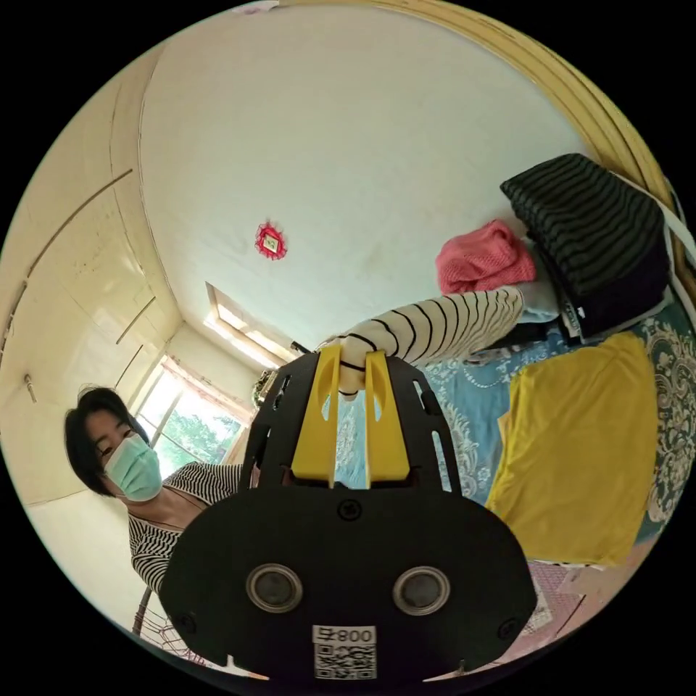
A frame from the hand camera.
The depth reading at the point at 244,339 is 2.89 m.
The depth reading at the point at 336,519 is 0.04 m.
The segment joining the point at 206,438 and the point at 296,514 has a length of 4.40 m.
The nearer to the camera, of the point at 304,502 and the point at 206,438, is the point at 304,502.
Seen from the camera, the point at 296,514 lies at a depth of 0.04 m.
